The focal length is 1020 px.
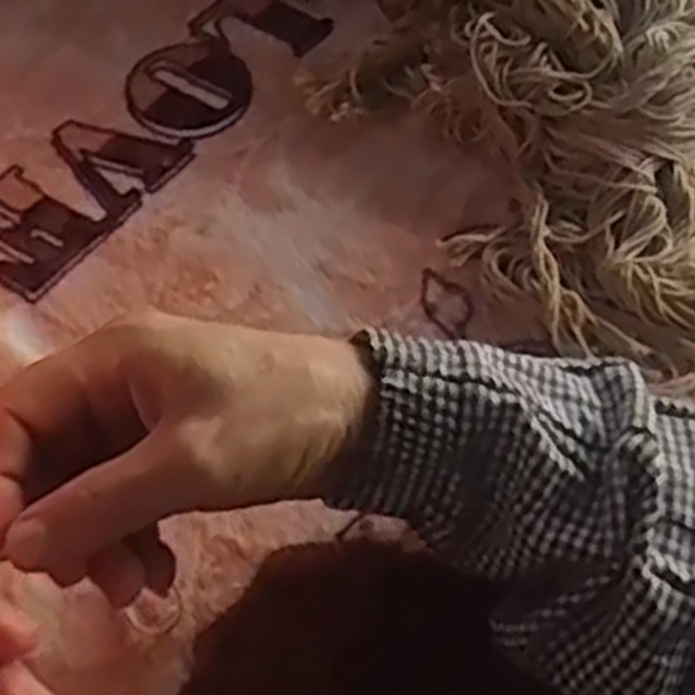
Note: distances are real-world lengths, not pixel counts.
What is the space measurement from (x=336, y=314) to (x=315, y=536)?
9.4cm

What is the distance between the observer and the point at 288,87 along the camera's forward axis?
47.6cm

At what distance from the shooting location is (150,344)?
300mm

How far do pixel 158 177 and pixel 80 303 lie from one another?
7.0 cm

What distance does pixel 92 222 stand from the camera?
0.444 m

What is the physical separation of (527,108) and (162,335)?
8.64 inches

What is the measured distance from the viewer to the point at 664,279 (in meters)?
0.409

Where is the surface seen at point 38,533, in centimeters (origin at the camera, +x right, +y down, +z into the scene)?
(-8.3, 4.9, 28.8)

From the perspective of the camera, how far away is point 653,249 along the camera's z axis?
418mm

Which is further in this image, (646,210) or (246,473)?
(646,210)

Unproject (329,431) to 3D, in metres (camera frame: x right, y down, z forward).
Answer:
(-0.005, 0.024, 0.298)

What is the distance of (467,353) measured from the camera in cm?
31.8

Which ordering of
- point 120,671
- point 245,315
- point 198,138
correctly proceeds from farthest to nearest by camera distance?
point 198,138, point 245,315, point 120,671

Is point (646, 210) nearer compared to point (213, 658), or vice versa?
point (213, 658)

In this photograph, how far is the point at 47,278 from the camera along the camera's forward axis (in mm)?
431

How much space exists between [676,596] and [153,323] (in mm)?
172

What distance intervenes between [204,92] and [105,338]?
21.3 centimetres

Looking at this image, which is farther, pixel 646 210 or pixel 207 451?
pixel 646 210

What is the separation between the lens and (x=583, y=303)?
40.7 cm

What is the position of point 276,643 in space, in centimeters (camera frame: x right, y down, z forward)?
(-2.3, 9.9, 35.7)

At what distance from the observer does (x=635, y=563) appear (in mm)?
295

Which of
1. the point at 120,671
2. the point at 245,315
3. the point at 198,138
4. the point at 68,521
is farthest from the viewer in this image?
the point at 198,138

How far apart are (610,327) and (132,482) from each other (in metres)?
0.208
